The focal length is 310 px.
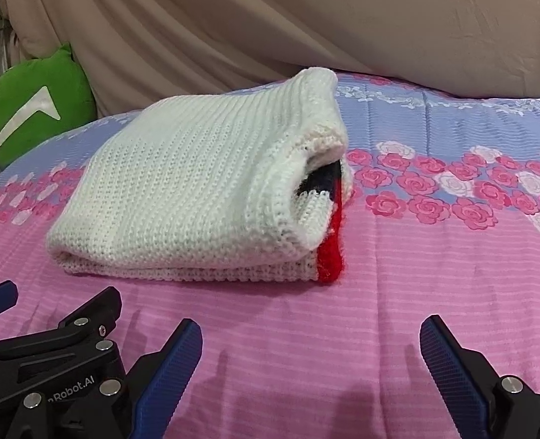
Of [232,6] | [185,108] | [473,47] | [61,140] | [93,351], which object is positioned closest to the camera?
[93,351]

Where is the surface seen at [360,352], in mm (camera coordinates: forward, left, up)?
(135, -43, -64)

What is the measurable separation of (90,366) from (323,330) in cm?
11.1

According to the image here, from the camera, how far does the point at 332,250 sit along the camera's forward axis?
16.5cm

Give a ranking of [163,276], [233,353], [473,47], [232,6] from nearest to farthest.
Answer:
[233,353] < [163,276] < [473,47] < [232,6]

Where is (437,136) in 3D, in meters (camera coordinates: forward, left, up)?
(0.298, -0.182, 0.095)

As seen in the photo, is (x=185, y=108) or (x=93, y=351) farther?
(x=185, y=108)

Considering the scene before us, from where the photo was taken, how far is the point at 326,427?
0.360 ft

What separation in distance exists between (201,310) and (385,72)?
0.472 meters

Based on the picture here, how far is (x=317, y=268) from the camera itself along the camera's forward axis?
6.48 inches

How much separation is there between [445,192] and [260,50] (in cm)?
43.0

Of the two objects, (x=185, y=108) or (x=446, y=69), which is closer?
(x=185, y=108)

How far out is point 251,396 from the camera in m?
0.127

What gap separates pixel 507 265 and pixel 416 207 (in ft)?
0.265

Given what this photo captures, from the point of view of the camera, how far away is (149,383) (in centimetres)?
7.5

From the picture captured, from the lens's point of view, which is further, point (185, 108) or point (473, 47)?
point (473, 47)

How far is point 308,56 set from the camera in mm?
473

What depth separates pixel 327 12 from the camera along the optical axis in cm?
39.4

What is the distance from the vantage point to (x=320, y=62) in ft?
1.568

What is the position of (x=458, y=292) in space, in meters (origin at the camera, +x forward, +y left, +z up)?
(0.149, -0.106, -0.041)

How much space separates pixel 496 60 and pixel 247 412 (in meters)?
0.565

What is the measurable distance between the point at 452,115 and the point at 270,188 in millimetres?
321

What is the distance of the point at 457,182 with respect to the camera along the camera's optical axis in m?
0.229
